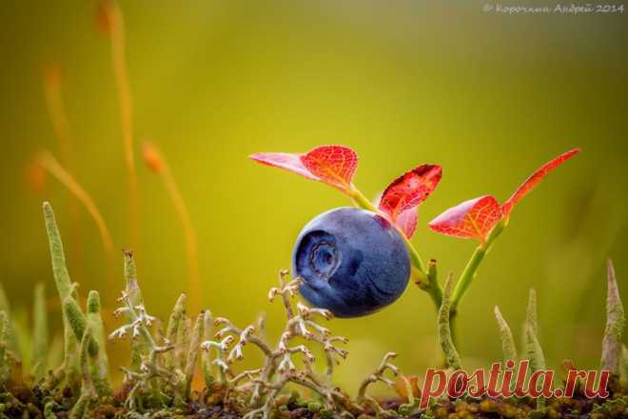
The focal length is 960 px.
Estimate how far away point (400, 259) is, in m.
0.066
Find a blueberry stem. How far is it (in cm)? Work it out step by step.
Pixel: (414, 254)
Edges: (352, 186), (441, 299)
Size in pixels = √((441 − 352)² + (299 − 186)²) = 144 px
Real size ≈ 1.0 cm
Depth = focal length × real size / size in pixels = 960 × 1.0 / 144 = 6.7 cm
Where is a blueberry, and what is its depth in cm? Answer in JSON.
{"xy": [351, 262], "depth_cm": 6.5}
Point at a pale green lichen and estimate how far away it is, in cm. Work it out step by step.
Pixel: (64, 293)
Edges: (47, 202), (75, 389)
Size in pixels = √((75 − 47)² + (389 − 202)²) = 189 px
Real size ≈ 1.3 cm
Depth = focal length × real size / size in pixels = 960 × 1.3 / 189 = 6.6 cm
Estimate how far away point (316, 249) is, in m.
0.067
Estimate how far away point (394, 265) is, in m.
0.066
